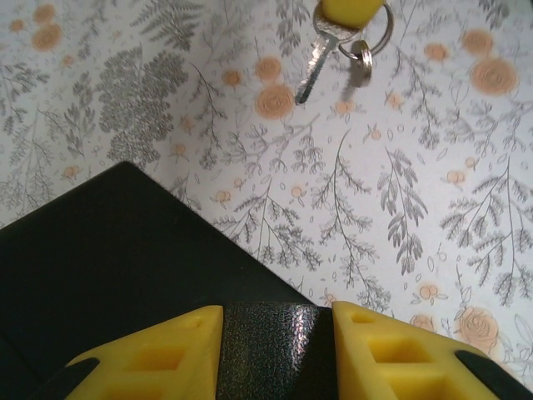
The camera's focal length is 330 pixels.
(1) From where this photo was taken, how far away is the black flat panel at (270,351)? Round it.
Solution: 8 centimetres
